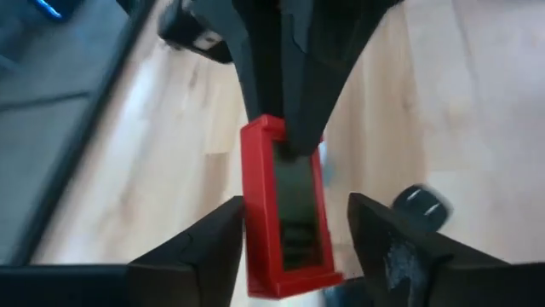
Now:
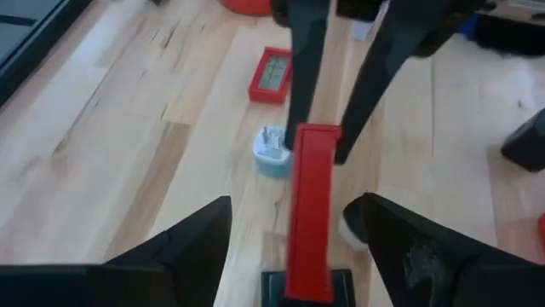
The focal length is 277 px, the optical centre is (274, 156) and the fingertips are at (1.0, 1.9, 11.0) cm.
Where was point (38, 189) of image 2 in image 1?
[115, 237]
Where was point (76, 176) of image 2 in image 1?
[141, 219]
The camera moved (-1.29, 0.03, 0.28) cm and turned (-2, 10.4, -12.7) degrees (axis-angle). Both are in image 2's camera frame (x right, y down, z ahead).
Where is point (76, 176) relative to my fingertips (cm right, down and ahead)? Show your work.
Same point in image 1: (141, 219)
Lens distortion: small, but there's too little parallax to triangulate reliably
Depth by eye: about 25.4 cm
Right of the camera: about -18.4 cm
Down from the camera: about 1.8 cm
Offset = (right, down, depth) - fingertips = (-18.4, 1.8, 25.4) - (1.0, 1.9, 11.0) = (-19.4, -0.1, 14.4) cm
Between the fingers? no
